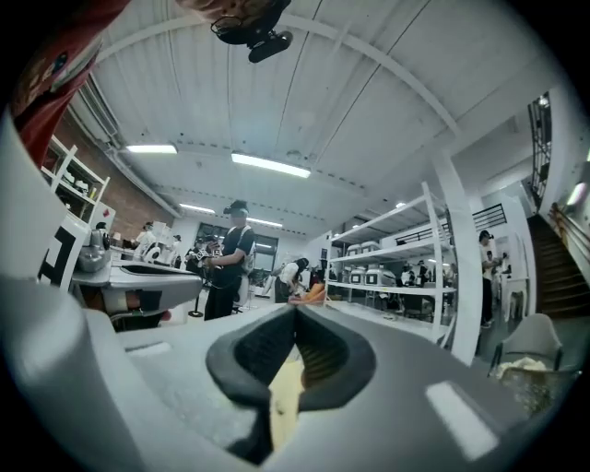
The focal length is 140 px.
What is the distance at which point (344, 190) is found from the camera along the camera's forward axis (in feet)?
8.636

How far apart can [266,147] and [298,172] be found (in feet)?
2.323

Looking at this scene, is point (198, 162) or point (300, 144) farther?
point (198, 162)

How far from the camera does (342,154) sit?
6.566ft

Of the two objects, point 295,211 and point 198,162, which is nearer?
point 198,162

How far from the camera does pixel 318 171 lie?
2.463 m

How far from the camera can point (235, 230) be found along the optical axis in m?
1.505

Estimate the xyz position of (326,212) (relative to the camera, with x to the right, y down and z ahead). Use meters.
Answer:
(0.893, -0.659, 4.002)

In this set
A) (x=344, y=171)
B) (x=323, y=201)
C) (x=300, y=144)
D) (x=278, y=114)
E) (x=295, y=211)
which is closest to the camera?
(x=278, y=114)

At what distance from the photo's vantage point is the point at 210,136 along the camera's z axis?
183.1 centimetres

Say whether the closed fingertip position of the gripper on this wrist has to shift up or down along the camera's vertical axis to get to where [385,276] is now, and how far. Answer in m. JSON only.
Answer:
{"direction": "down", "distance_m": 0.508}

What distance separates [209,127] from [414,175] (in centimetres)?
332.6

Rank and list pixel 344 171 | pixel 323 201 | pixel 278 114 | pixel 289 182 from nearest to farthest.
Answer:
pixel 278 114 < pixel 344 171 < pixel 289 182 < pixel 323 201

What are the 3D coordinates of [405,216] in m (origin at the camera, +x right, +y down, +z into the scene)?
(1.348, -0.231, 1.455)

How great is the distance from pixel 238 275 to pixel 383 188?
281.1 cm

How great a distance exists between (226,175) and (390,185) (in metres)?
3.432

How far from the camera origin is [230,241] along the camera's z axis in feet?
4.823

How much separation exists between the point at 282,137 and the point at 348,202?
2182 millimetres

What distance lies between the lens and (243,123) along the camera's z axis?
163.4 centimetres

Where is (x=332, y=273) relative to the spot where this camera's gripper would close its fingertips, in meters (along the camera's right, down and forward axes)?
(1.641, 1.712, 5.984)

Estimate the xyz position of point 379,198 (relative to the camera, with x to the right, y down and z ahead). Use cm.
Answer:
(166.5, -72.8, 250.0)

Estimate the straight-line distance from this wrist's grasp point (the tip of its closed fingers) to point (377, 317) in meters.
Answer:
2.043

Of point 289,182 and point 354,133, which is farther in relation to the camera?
point 289,182

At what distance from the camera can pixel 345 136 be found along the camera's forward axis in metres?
1.686

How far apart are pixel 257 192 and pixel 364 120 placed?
9.167 ft

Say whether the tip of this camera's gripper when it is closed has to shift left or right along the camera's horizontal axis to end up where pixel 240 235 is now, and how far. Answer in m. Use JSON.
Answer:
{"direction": "left", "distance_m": 0.611}

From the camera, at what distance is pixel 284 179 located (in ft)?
9.226
